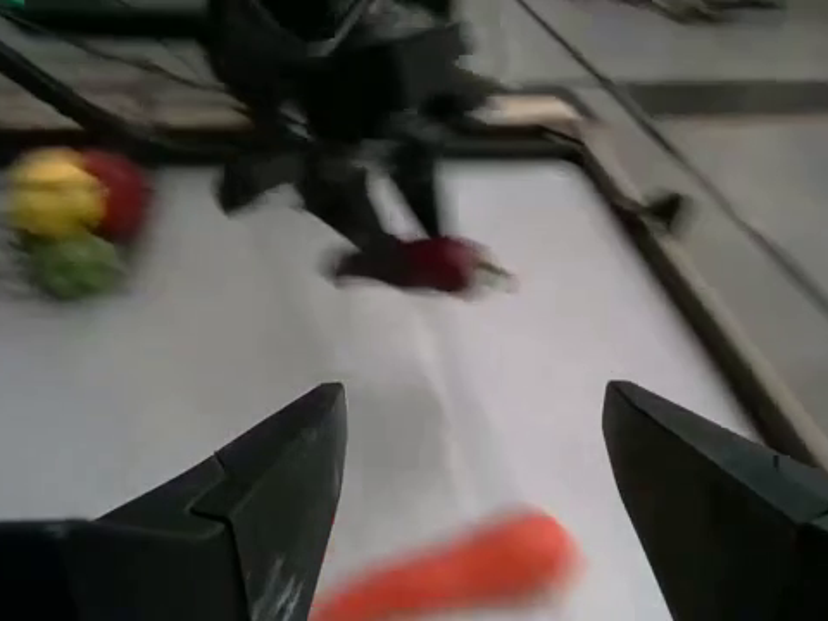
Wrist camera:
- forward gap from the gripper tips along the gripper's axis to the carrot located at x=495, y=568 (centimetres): 14
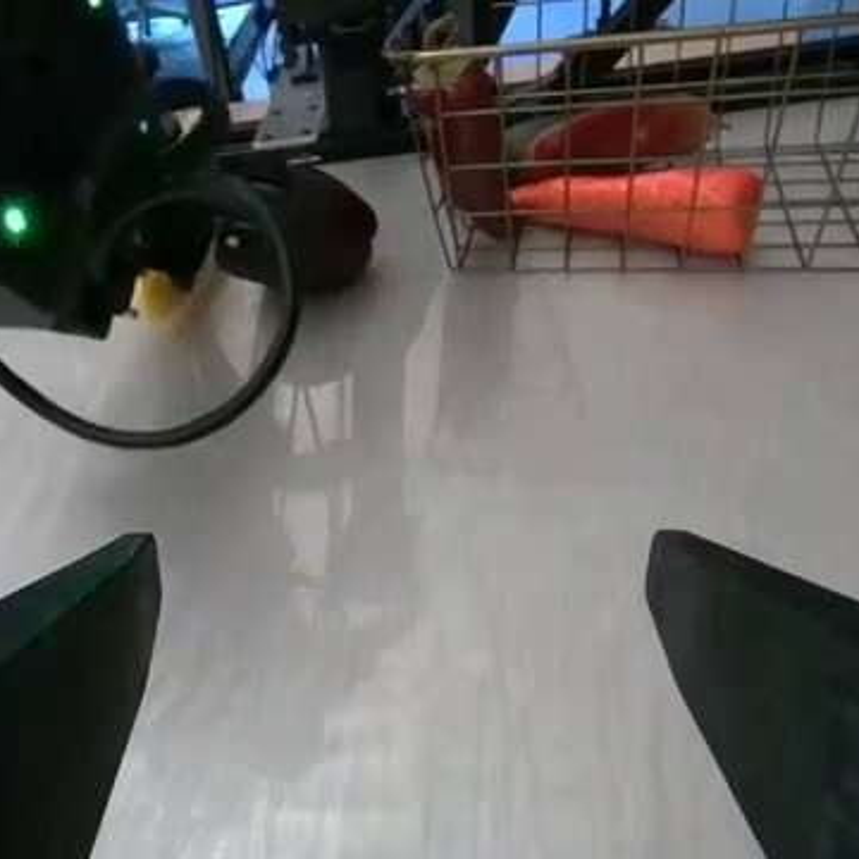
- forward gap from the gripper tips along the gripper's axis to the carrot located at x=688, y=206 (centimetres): 30
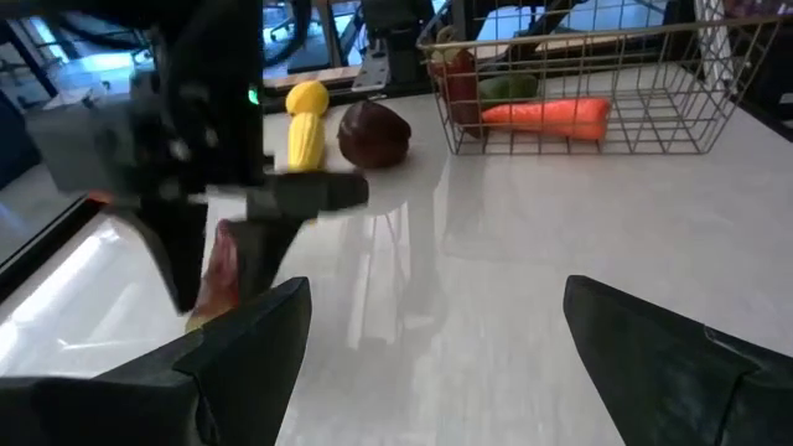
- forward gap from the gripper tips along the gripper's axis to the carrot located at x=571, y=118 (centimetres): 30
